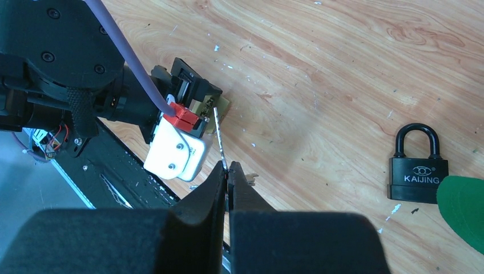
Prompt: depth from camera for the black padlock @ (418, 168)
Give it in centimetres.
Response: around 26.2 centimetres

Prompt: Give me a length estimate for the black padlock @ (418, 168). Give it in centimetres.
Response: around 8.8 centimetres

